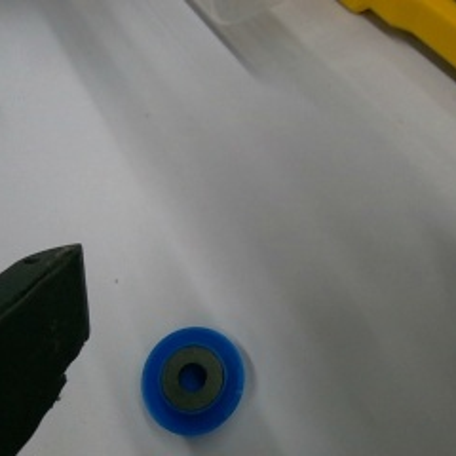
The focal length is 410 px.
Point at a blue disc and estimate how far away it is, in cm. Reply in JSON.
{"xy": [192, 380], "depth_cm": 11.8}
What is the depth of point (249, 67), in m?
0.183
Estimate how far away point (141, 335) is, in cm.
13.0
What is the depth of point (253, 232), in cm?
14.5
